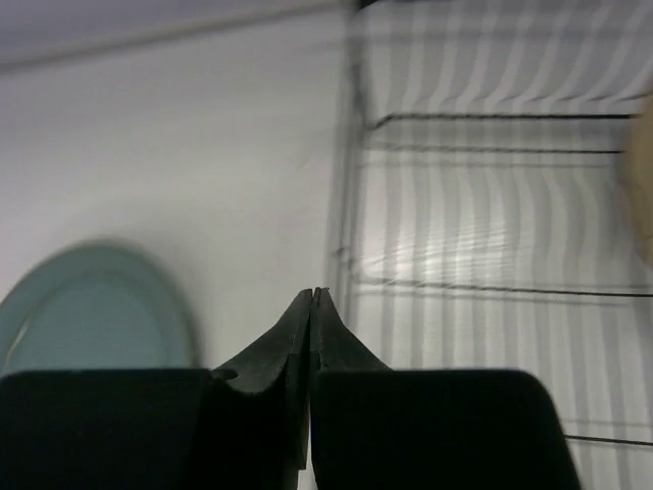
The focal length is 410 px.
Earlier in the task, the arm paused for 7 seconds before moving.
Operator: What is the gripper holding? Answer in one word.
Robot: Nothing
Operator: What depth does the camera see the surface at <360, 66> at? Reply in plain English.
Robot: Maybe 45.0 centimetres.
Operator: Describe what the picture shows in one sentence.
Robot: A dark gripper is over a white surface with a round teal plate on the left and a wire rack on the right, with part of a tan object at the right edge.
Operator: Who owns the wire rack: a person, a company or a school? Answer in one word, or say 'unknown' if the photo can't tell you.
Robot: Unknown
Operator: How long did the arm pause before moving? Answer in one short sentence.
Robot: The arm paused for 7 seconds.
